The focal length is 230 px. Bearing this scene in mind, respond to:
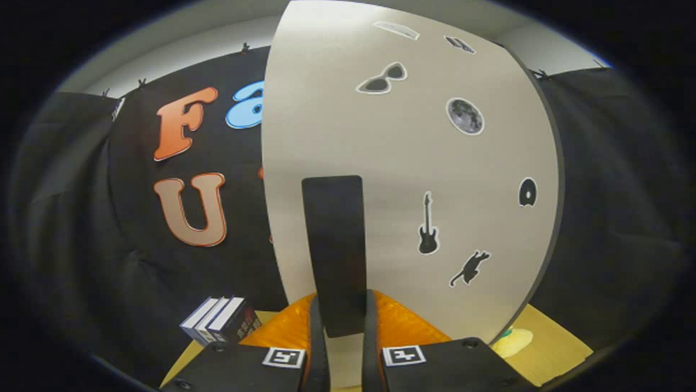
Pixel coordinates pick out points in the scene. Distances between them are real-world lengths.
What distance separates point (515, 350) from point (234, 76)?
1371 mm

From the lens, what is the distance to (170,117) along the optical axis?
697mm

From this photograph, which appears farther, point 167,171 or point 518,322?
point 167,171

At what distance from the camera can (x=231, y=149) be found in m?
0.738

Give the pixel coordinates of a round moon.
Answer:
(465, 116)

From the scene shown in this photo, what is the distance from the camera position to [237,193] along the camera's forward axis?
76.0 cm

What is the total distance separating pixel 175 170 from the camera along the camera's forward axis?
730 mm

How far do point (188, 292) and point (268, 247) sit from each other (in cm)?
51.2

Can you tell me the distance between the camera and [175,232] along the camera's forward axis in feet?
2.499

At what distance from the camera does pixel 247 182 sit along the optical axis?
75.7cm

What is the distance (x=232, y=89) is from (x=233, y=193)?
1.471 feet

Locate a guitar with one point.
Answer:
[427, 231]

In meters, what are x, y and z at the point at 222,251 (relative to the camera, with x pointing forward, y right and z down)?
(0.784, -0.483, 0.235)

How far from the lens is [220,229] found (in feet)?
2.533

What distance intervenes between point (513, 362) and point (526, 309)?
33.7 cm

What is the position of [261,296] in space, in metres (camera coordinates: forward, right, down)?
(0.813, -0.351, 0.453)

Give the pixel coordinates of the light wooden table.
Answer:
(555, 352)

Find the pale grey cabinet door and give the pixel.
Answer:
(412, 165)

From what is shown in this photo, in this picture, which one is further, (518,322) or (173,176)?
(173,176)

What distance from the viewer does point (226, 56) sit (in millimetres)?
689
